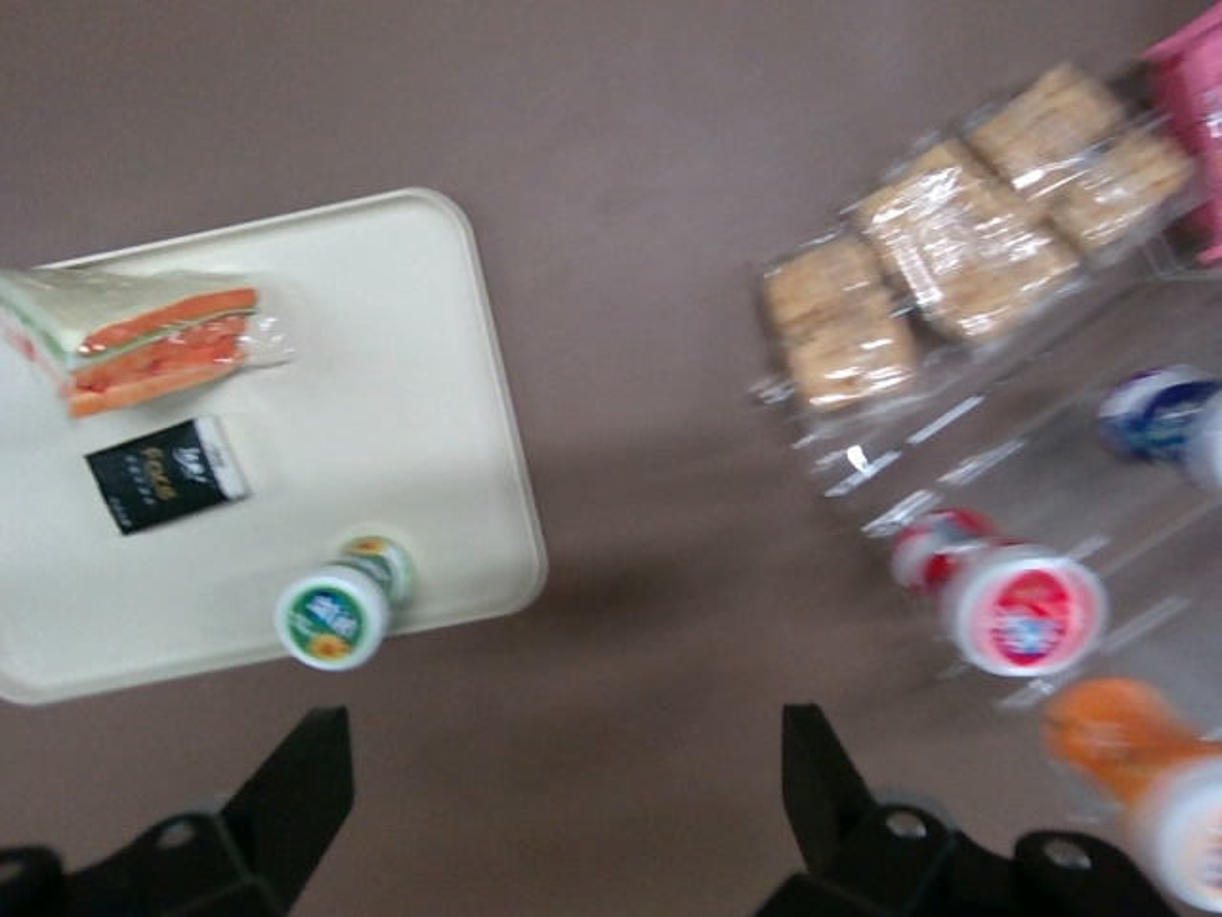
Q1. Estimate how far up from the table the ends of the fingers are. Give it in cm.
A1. 31.5 cm

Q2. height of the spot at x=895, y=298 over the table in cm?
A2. 1.9 cm

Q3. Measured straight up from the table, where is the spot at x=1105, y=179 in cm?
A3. 4.6 cm

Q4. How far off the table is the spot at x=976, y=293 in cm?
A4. 4.1 cm

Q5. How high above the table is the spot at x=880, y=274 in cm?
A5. 2.3 cm

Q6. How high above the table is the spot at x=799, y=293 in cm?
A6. 2.9 cm

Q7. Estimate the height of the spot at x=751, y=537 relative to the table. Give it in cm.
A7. 0.0 cm

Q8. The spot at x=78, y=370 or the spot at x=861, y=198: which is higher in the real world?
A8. The spot at x=78, y=370

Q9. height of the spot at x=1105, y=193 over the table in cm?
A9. 4.9 cm

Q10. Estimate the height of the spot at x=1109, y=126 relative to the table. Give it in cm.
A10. 3.4 cm

